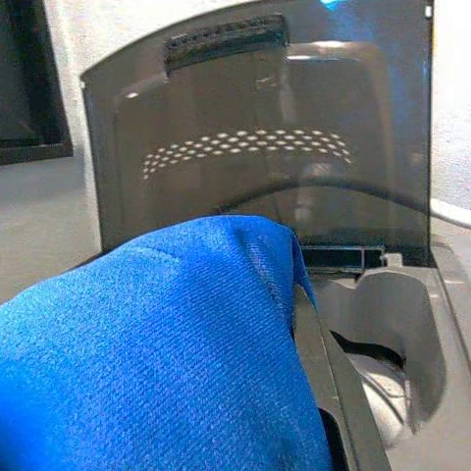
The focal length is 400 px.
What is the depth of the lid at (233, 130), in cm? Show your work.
Actual size ≈ 40.5 cm
Opposite edges: (89, 129), (427, 132)
Size in the image = sqrt((427 - 89)^2 + (132 - 129)^2) = 338 px
Distance = focal length * actual size / size in the image = 400 * 40.5 / 338 = 47.9 cm
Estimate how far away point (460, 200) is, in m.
0.492
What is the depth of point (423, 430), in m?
0.195
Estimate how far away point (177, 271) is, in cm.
7.3
